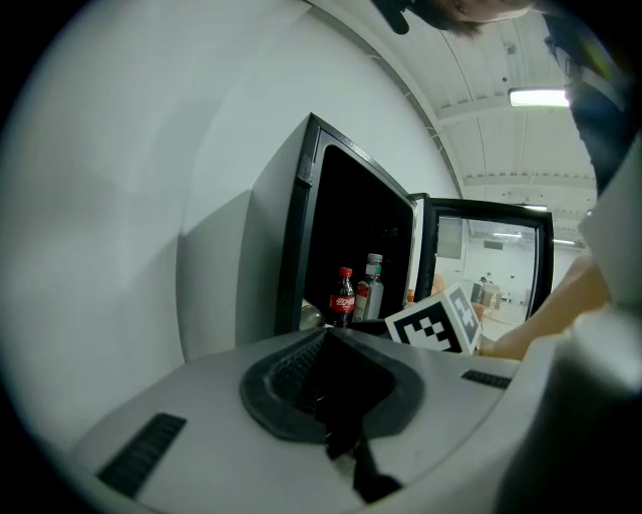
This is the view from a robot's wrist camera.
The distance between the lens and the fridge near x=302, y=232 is 17.7 cm.
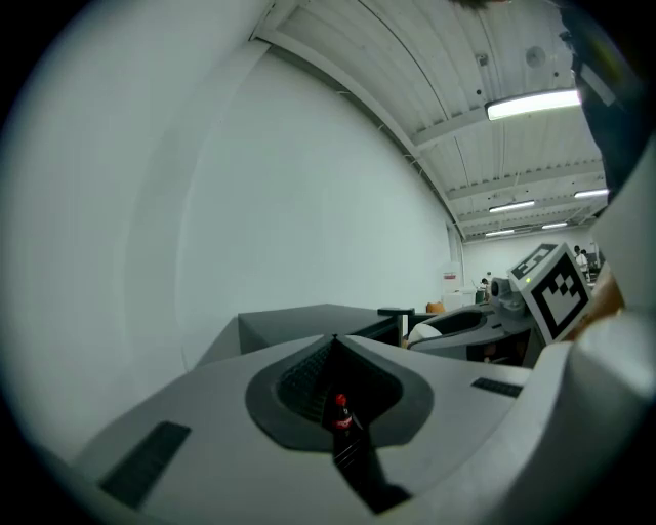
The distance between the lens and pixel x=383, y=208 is 111.6 cm.
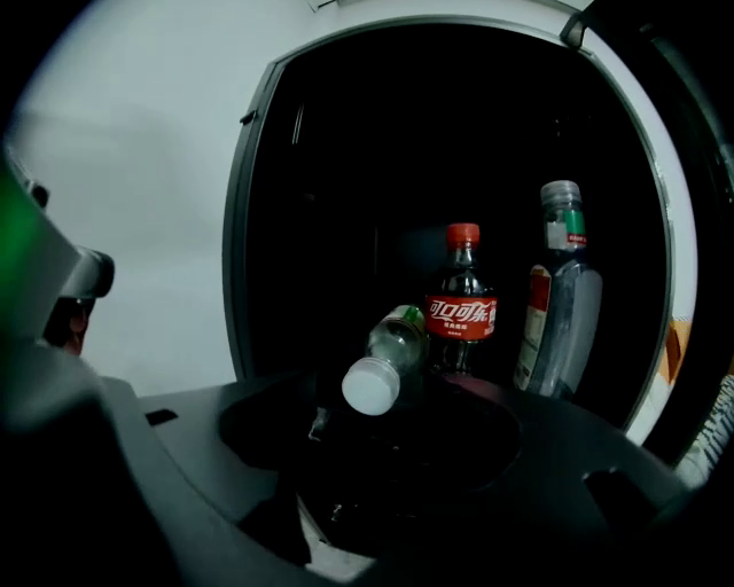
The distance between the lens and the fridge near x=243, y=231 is 10.8 cm.
